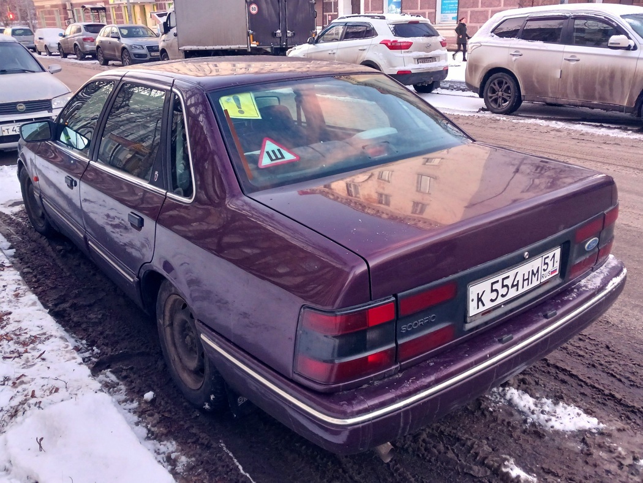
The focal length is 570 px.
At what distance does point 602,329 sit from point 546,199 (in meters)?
1.51

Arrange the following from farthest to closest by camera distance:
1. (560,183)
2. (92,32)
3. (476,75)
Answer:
(92,32), (476,75), (560,183)

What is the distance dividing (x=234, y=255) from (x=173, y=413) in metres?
1.14

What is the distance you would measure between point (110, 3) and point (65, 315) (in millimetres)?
47305

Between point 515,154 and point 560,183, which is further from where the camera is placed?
point 515,154

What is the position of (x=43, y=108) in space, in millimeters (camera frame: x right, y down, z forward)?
(-4266, -2046, 8805)

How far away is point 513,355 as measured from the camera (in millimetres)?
2277

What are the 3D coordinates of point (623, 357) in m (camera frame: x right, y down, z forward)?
(1.68, 0.64, 3.19)

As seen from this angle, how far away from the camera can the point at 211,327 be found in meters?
2.46

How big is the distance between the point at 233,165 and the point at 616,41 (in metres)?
8.33

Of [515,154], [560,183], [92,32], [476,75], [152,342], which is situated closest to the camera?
[560,183]

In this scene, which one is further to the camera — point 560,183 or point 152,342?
point 152,342

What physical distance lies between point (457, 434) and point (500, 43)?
30.4 ft

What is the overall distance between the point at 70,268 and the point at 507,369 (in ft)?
12.2

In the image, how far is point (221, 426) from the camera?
9.31 ft

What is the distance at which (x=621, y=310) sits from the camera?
367 cm

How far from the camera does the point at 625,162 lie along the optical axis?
274 inches

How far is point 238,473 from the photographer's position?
2523 millimetres

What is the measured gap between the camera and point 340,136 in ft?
9.52

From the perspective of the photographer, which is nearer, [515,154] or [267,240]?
[267,240]

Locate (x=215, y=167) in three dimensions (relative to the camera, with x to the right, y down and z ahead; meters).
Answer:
(-0.47, -0.32, 2.52)

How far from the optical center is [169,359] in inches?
122

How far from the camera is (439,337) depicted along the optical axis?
2.13 metres
